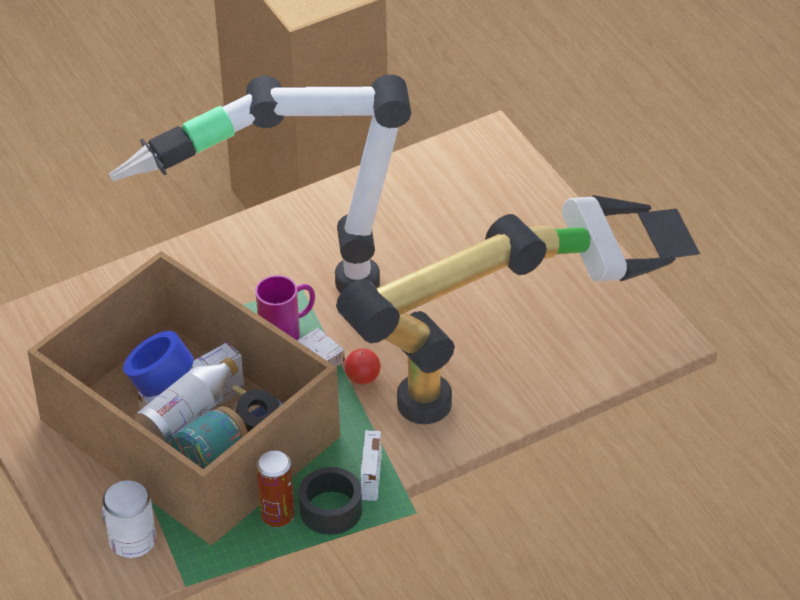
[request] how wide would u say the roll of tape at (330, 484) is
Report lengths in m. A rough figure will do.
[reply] About 0.1 metres.
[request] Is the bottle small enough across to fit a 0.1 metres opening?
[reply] Yes.
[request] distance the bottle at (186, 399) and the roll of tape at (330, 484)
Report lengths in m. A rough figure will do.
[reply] About 0.3 metres.
